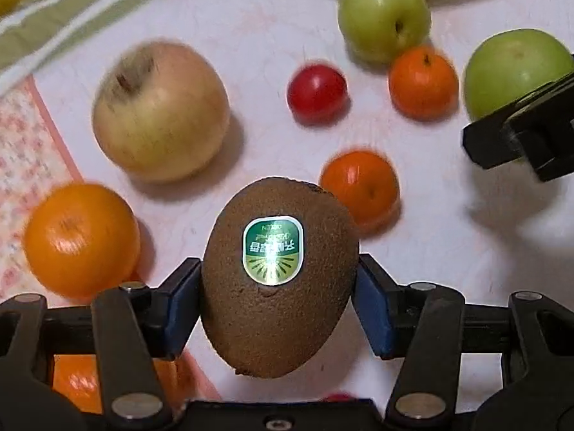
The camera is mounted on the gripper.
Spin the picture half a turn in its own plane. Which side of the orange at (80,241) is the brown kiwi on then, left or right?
left
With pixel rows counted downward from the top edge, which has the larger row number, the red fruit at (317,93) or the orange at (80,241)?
the orange
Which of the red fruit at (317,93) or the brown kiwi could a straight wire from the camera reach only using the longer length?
the red fruit
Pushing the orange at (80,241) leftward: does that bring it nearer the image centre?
no
